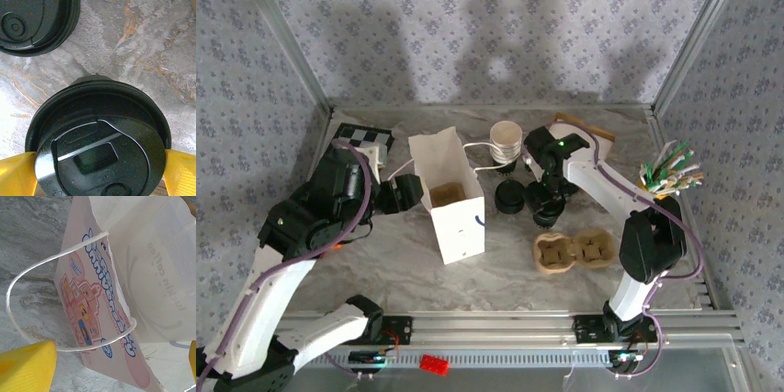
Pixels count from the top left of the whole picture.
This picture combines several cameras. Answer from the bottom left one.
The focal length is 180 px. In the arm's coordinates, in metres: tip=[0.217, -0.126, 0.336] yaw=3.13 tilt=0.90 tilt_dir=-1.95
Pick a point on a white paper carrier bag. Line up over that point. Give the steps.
White paper carrier bag: pixel (153, 267)
Spot straight below the gripper: (61, 353)
Error right in the image ≈ 0.103 m
Error up in the image ≈ 0.123 m
Image right, in the arm's axes = (cos(yaw), sin(yaw)) = (cos(3.13), sin(3.13)) = (-1.000, 0.012)
Image up, in the arm's axes = (-sin(yaw), cos(yaw)) = (-0.012, -1.000)
Move = error right · image right + error up · image up = 0.103 · (-1.000, 0.012) + 0.123 · (-0.012, -1.000) = (-0.104, -0.122) m
New position = tip + move = (0.217, -0.126) + (-0.104, -0.122) = (0.113, -0.248) m
Distance to move = √((-0.104)² + (-0.122)²) = 0.160 m
Lined up to begin with (within 0.02 m)? 0.160 ≥ 0.02, so no
